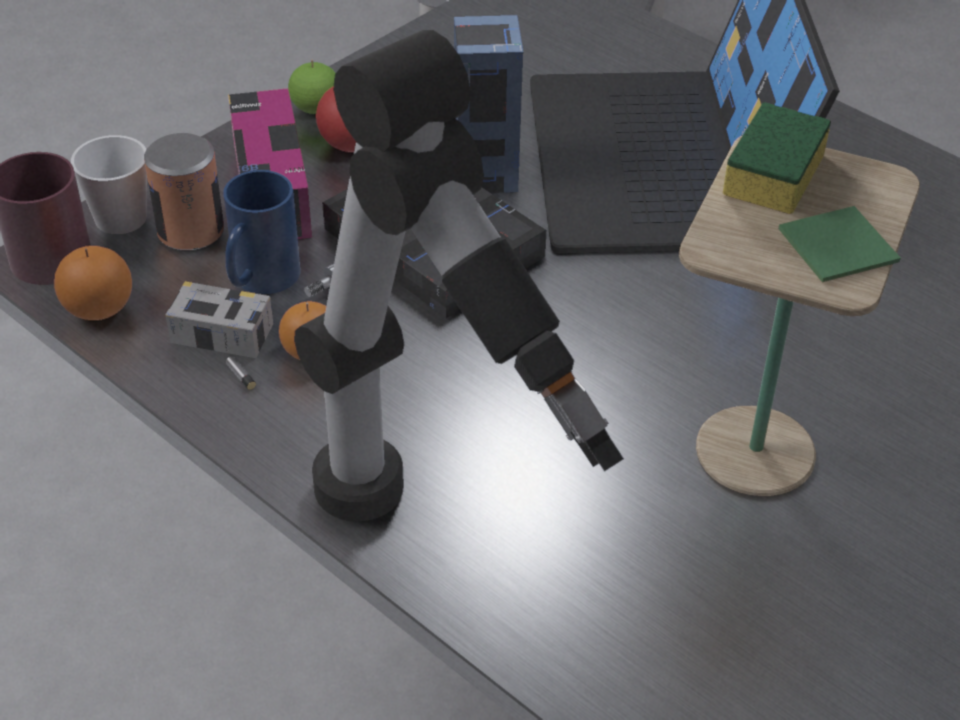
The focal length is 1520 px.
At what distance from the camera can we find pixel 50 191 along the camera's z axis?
164.7 centimetres

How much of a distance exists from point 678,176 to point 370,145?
782 mm

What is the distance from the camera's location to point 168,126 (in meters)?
3.29

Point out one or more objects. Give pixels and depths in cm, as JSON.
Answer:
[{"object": "tile", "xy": [838, 243], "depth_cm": 122.8}, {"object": "laptop", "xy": [667, 130], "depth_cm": 181.9}]

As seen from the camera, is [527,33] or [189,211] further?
[527,33]

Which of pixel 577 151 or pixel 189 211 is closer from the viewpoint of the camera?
pixel 189 211

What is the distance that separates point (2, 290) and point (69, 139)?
1724 mm

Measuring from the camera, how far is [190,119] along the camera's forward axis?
3.31 metres

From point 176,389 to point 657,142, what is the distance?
0.65 m

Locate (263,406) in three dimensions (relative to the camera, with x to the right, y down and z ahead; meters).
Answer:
(-0.213, 0.046, 1.501)

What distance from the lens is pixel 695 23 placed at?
3.62 meters

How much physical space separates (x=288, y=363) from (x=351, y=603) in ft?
3.03

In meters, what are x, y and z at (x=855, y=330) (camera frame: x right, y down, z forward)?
(0.392, -0.031, 1.590)

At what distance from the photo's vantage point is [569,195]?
5.672ft

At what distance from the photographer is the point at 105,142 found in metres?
1.68

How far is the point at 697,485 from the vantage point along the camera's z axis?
4.702ft

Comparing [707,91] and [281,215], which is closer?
[281,215]

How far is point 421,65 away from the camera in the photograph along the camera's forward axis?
1016 millimetres
